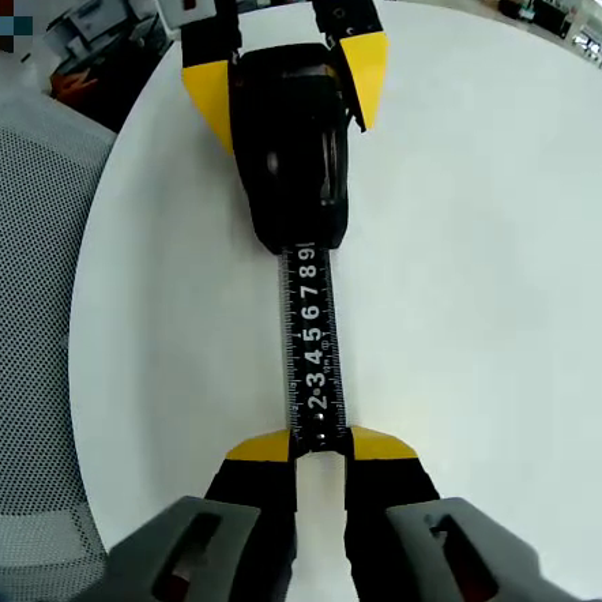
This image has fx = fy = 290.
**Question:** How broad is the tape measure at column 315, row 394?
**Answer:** 2.3 cm

